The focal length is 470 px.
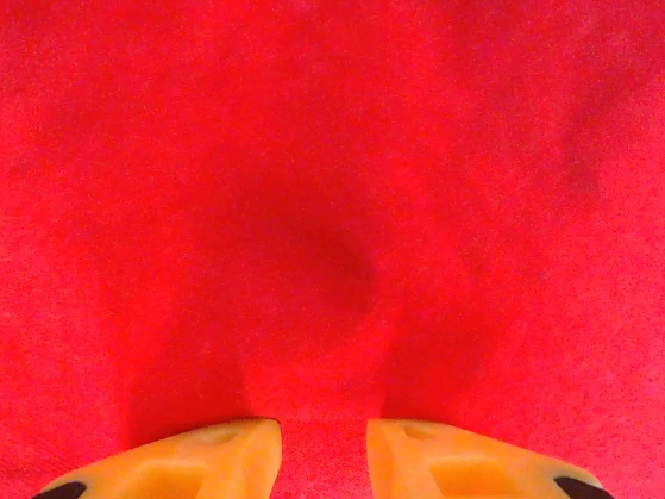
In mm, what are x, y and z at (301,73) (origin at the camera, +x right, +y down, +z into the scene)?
(-4, -24, 63)

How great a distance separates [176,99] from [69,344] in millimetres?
46

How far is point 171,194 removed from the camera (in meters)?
0.069

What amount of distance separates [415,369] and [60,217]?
6.5 cm

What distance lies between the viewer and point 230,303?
0.250 ft

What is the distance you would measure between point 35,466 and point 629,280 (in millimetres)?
116

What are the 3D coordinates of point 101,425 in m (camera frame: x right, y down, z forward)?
(-0.044, 0.033, 0.086)

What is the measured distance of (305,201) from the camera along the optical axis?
2.77 inches

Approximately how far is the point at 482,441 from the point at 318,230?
43 millimetres

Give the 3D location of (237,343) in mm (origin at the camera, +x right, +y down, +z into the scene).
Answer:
(-16, 16, 79)

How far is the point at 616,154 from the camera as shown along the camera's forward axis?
7.1 centimetres

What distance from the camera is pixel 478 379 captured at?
8.7 centimetres

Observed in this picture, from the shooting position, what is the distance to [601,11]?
64 millimetres

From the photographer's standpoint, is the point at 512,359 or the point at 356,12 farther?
the point at 512,359

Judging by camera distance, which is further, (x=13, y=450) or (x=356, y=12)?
(x=13, y=450)

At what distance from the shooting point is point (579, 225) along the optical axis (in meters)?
0.076

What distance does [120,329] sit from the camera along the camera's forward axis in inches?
3.05

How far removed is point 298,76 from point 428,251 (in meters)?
0.034

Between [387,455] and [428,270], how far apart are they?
30 millimetres

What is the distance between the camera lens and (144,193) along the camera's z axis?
0.068m
